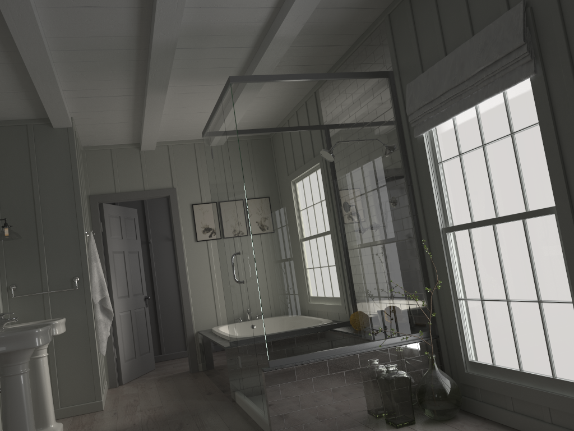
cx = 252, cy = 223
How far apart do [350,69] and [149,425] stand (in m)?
3.30

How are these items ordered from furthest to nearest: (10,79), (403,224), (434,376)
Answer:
(10,79), (403,224), (434,376)

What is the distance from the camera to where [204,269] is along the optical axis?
19.6 feet

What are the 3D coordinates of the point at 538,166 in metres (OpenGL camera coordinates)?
(1.44, 0.28, -2.49)

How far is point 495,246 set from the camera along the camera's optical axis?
2793 millimetres

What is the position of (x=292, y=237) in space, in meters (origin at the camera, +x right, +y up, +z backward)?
(0.26, -0.09, -3.25)

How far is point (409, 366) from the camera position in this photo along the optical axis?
3.29m

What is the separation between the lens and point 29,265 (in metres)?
4.56

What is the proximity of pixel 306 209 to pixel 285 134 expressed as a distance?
0.53m

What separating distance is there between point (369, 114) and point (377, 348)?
161 centimetres

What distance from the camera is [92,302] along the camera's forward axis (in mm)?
4900

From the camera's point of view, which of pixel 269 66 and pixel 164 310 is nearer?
pixel 269 66

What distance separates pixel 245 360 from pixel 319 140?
1.72m

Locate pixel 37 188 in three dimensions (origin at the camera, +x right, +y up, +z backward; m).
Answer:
(-2.02, 0.33, -4.65)

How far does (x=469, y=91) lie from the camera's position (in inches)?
109

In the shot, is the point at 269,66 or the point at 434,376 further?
the point at 269,66

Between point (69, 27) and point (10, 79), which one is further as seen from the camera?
point (10, 79)

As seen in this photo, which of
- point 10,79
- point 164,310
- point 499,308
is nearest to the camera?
point 499,308

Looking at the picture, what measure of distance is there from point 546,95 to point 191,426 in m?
3.09

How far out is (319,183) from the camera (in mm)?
3352

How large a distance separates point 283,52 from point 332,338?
2.15m

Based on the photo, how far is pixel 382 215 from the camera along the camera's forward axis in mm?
3438

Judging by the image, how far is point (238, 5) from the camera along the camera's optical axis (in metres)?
3.22
